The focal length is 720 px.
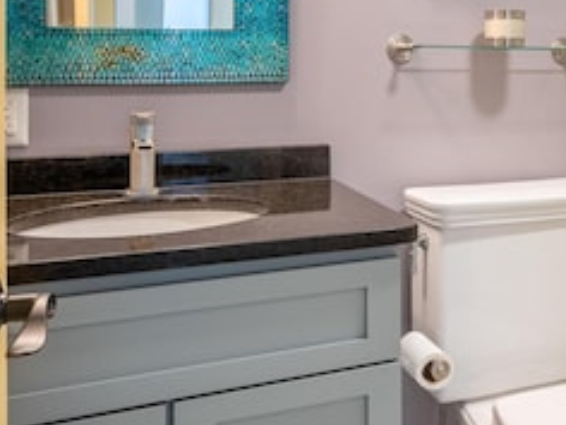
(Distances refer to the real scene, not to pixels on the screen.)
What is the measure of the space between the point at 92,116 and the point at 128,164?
12cm

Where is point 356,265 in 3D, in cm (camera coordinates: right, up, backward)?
(12, -8, -115)

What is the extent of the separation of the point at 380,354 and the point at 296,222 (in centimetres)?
25

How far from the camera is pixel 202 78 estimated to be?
5.25ft

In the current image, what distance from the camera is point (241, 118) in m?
1.64

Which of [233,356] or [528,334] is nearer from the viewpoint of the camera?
[233,356]

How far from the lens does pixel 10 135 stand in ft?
5.10

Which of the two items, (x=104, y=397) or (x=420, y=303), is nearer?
(x=104, y=397)

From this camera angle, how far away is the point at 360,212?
1261mm

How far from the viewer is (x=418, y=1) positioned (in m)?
1.65

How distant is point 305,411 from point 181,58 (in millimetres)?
798

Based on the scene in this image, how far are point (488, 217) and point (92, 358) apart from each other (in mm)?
806

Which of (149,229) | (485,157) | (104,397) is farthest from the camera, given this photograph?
(485,157)

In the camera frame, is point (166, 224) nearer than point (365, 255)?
No

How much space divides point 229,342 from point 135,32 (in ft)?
2.46

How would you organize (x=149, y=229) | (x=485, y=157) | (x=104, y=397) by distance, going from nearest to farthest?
(x=104, y=397) < (x=149, y=229) < (x=485, y=157)

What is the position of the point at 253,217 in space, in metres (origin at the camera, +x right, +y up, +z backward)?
(-0.04, 0.00, -1.34)

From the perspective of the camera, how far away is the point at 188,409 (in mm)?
1128

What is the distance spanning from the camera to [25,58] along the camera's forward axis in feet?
5.06

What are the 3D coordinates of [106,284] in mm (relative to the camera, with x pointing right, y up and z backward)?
(-223, -91, -1087)

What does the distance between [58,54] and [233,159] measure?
39cm

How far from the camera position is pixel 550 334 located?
1.56 meters

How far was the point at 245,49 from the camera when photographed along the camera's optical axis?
5.26 ft
